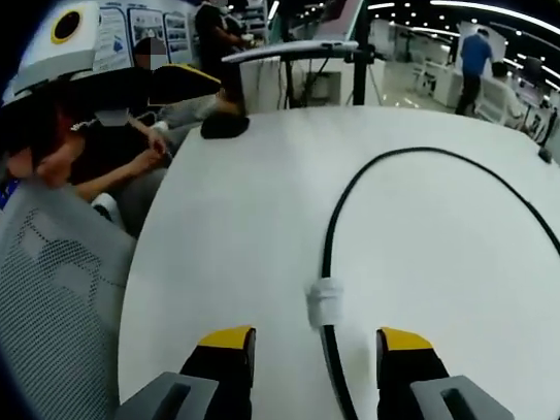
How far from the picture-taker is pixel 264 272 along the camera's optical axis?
171 millimetres

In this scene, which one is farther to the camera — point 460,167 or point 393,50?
point 393,50

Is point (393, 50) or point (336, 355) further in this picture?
point (393, 50)

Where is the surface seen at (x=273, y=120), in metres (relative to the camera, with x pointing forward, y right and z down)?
(0.397, -0.015, -0.172)

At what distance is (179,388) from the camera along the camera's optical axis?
0.161ft

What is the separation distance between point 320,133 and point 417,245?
0.23 m

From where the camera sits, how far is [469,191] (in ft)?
0.69

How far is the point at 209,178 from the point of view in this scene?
0.911 feet

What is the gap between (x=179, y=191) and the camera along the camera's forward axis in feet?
0.88

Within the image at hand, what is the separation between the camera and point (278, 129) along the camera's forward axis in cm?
35.9

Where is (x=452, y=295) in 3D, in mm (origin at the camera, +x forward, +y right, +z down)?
(128, 139, 69)

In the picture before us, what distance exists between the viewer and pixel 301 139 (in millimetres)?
323

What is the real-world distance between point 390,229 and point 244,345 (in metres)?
0.16

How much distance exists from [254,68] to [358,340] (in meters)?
1.63

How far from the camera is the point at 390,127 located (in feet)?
1.14

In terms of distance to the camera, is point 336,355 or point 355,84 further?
point 355,84

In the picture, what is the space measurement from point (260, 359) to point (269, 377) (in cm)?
1.4
